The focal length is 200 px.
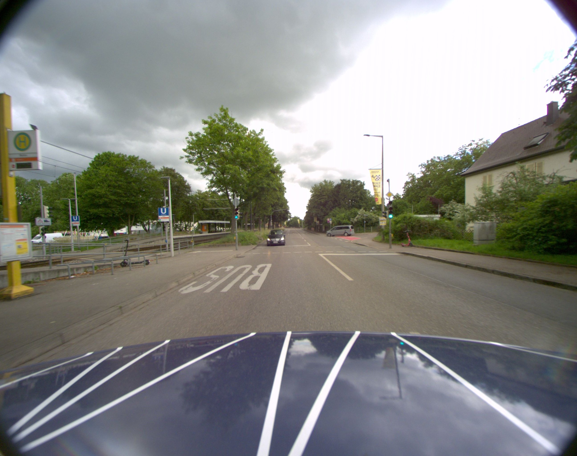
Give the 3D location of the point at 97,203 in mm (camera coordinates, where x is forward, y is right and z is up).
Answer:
(23837, -22646, 3123)

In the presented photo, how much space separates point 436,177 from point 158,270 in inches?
2719

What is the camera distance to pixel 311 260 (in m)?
10.6

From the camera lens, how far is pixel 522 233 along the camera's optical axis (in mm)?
8606

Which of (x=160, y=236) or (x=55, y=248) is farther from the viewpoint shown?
(x=160, y=236)

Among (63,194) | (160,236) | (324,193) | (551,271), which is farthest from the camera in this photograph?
(63,194)

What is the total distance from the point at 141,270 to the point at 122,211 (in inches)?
1018

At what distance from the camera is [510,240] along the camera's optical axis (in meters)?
9.59

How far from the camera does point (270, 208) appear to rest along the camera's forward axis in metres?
43.3

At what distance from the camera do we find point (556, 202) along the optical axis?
8051 millimetres

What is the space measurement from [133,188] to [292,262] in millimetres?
25165

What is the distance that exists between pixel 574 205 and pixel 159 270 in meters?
16.5

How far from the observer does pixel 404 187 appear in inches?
2879

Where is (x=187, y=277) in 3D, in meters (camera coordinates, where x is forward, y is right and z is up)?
(6.98, -3.53, -1.63)

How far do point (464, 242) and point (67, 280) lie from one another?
66.8ft

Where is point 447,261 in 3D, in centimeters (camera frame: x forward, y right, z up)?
(917, 717, -139)

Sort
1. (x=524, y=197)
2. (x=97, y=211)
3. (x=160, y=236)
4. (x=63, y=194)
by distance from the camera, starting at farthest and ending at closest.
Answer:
(x=63, y=194), (x=160, y=236), (x=97, y=211), (x=524, y=197)

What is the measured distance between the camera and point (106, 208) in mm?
24784

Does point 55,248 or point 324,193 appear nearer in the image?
point 55,248

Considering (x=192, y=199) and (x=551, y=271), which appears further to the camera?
(x=192, y=199)

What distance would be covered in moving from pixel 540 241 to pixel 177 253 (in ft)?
67.8

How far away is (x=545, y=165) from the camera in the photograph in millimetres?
16807

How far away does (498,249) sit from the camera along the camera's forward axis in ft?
34.9
